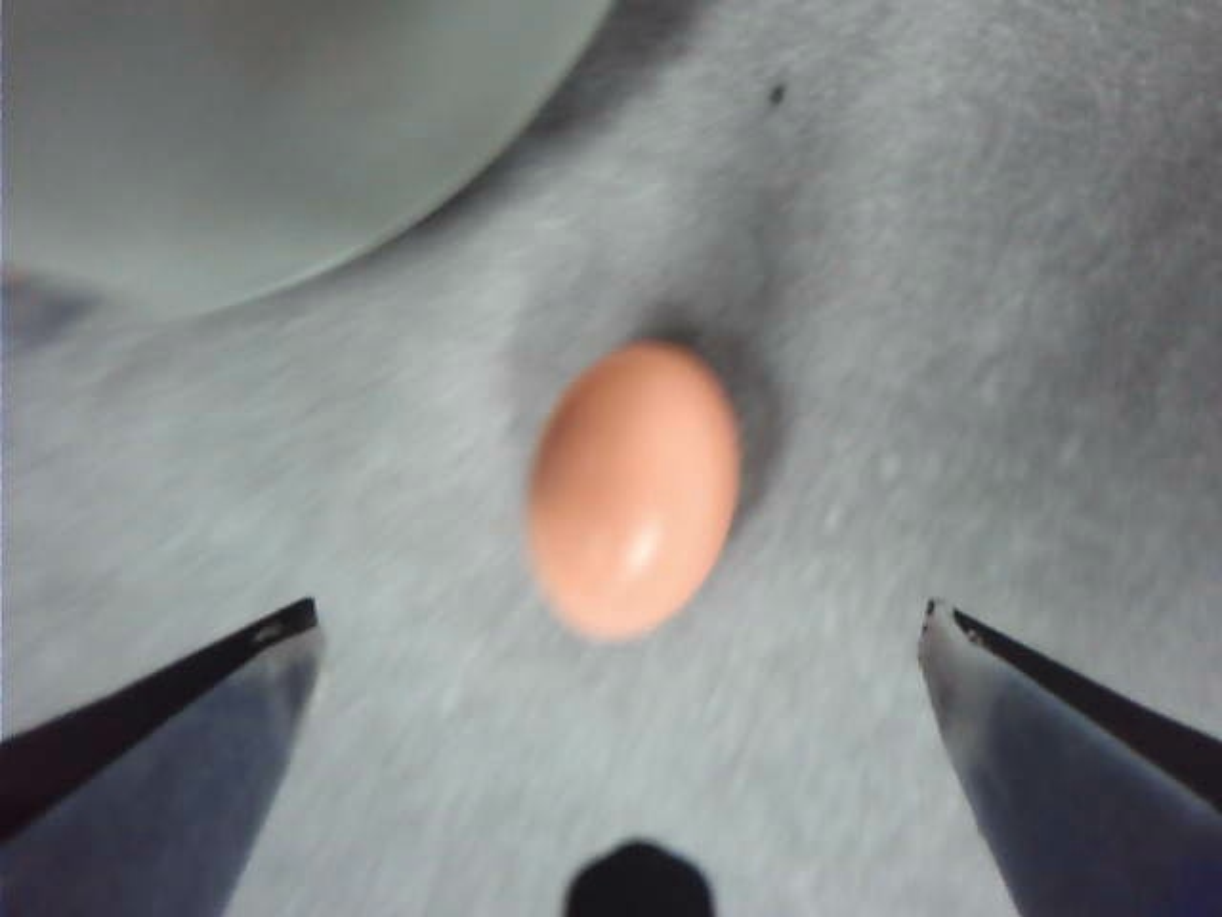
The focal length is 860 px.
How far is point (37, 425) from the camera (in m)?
0.219
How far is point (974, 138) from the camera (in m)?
0.187
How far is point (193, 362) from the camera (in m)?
0.213
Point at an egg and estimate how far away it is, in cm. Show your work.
Location: (634, 472)
Opposite edges: (595, 639), (669, 345)
Size in pixels = √((669 − 595)² + (639 − 345)²) = 303 px
Real size ≈ 6.2 cm
Distance = focal length × real size / size in pixels = 860 × 6.2 / 303 = 17.6 cm
